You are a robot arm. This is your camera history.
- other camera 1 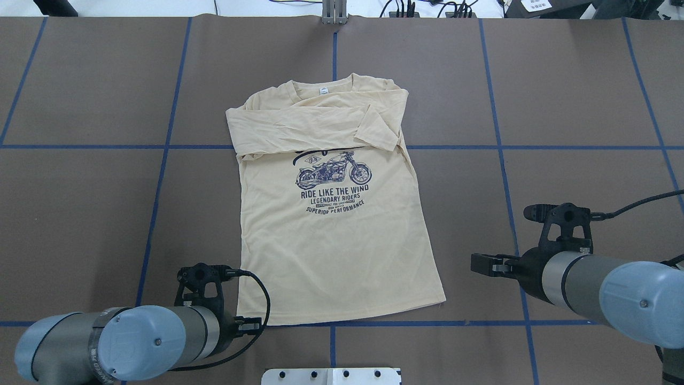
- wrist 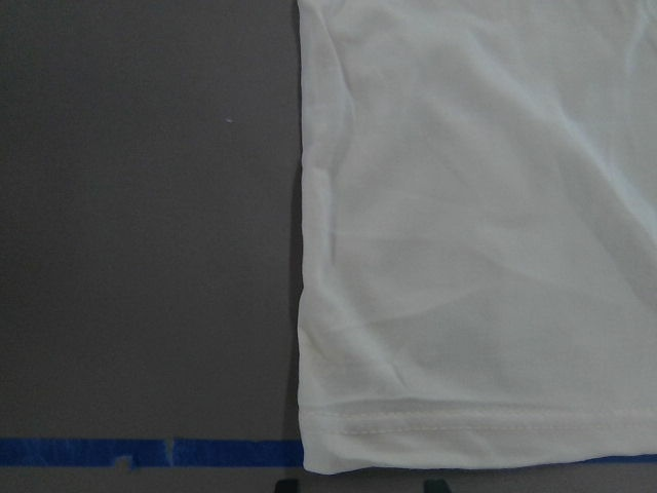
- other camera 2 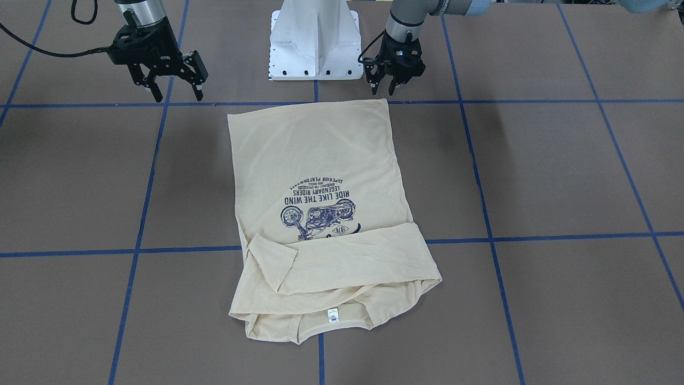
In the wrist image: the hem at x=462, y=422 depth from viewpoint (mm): 188
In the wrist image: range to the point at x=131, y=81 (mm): 187
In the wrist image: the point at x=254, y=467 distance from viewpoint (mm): 181
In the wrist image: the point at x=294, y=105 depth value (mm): 194
